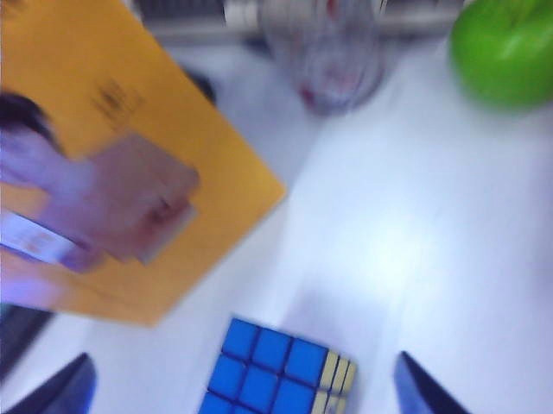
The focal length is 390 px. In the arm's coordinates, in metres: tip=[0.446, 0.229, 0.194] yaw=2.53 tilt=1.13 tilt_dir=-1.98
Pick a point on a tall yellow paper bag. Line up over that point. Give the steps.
Tall yellow paper bag: pixel (113, 172)
Where the gripper would land: (372, 408)
Offset right in the image ≈ -0.096 m
Offset up in the image ≈ 0.098 m
Image right, in the arm's axes = (cos(yaw), sin(yaw)) = (cos(2.53), sin(2.53)) = (-0.819, 0.574)
Image up, in the arm's axes = (-sin(yaw), cos(yaw)) = (-0.574, -0.819)
Move = offset right · image right + offset up · image up = -0.096 · (-0.819, 0.574) + 0.098 · (-0.574, -0.819) = (0.022, -0.135) m
Goal = tip + move = (0.446, 0.229) + (0.022, -0.135) = (0.468, 0.094) m
Distance to move = √(0.022² + (-0.135)²) = 0.137 m
Lined up already (within 0.02 m)? 0.137 ≥ 0.02, so no
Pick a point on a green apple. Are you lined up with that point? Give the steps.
Green apple: pixel (505, 53)
Where the gripper would land: (372, 408)
Offset right in the image ≈ 0.105 m
Offset up in the image ≈ 0.178 m
Image right, in the arm's axes = (cos(yaw), sin(yaw)) = (cos(2.53), sin(2.53)) = (-0.819, 0.574)
Image up, in the arm's axes = (-sin(yaw), cos(yaw)) = (-0.574, -0.819)
Move = offset right · image right + offset up · image up = 0.105 · (-0.819, 0.574) + 0.178 · (-0.574, -0.819) = (-0.188, -0.086) m
Goal = tip + move = (0.446, 0.229) + (-0.188, -0.086) = (0.258, 0.143) m
Distance to move = √((-0.188)² + (-0.086)²) = 0.207 m
Lined up (within 0.02 m)? 0.207 ≥ 0.02, so no
